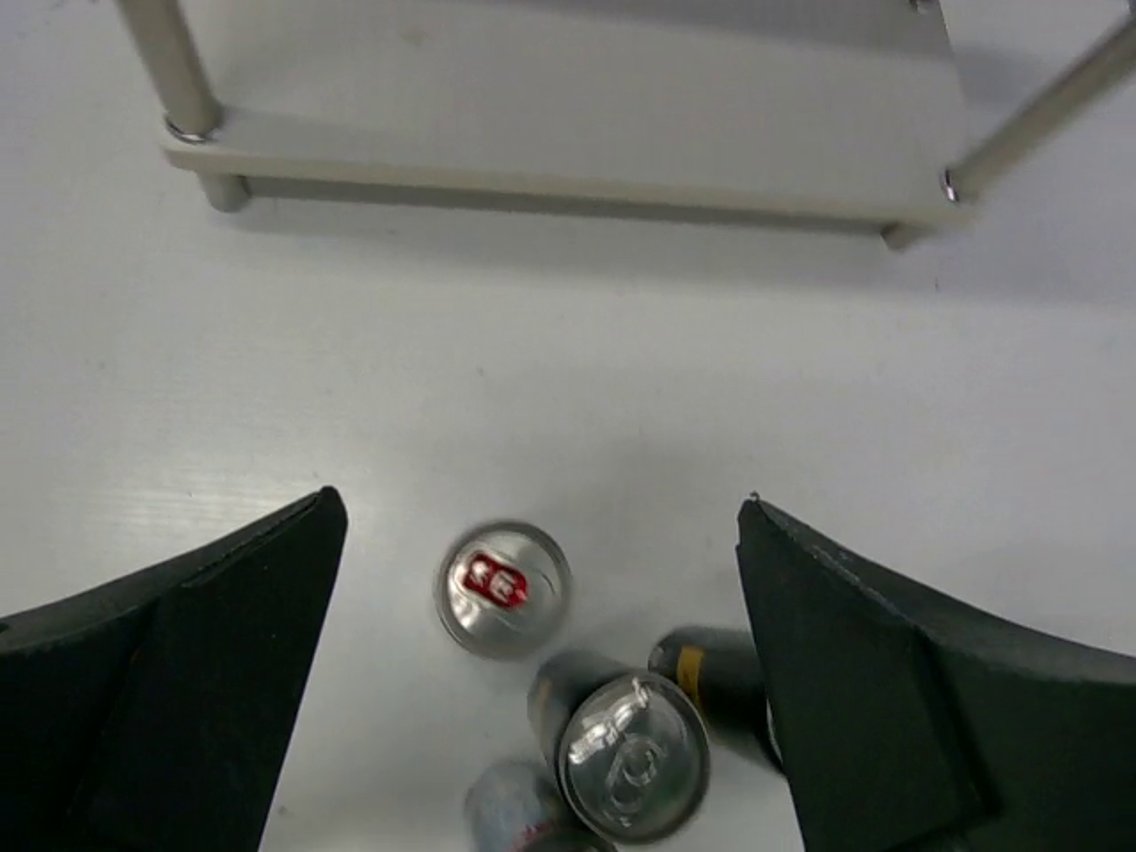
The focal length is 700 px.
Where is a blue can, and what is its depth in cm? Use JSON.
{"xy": [526, 812], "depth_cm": 26.6}
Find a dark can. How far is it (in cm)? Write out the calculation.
Location: (622, 735)
Opposite edges: (554, 773), (694, 707)
Apparent size = sqrt((694 - 554)**2 + (773 - 707)**2) = 155 px
True size ~ 5.4 cm
Depth = focal length * true size / apparent size = 700 * 5.4 / 155 = 24.4 cm
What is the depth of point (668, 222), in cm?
47.7
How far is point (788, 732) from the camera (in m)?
0.116
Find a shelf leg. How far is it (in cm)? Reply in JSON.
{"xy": [183, 105], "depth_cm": 33.4}
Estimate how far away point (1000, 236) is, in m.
0.541
